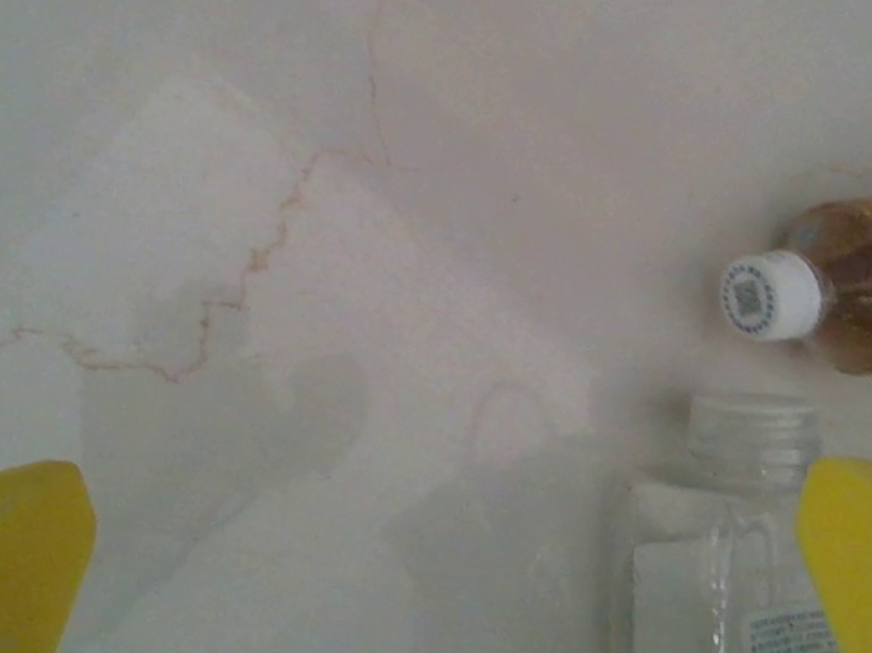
* **the barcode approach depth from the fingertips (millimeters):** 144
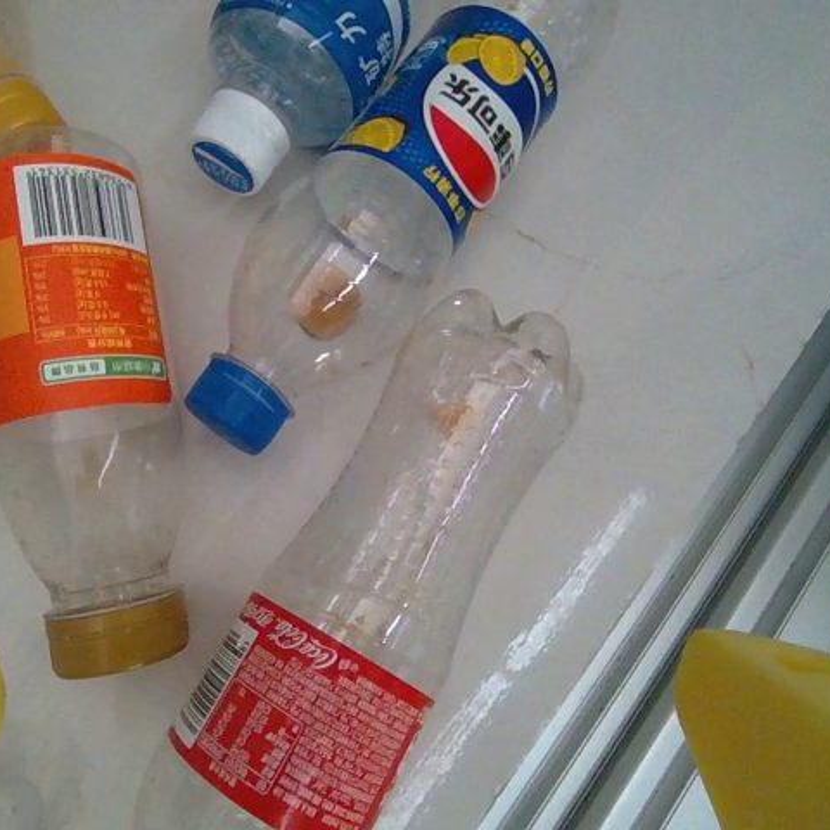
* **the red Coca-Cola label approach depth from the fingertips (millimeters):** 48
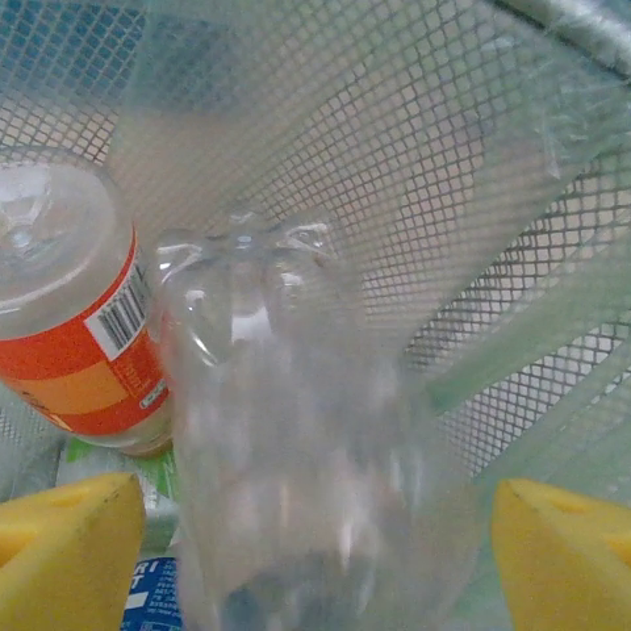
* **the bottle @ column 16, row 253 approach depth from the fingertips (millimeters):** 52
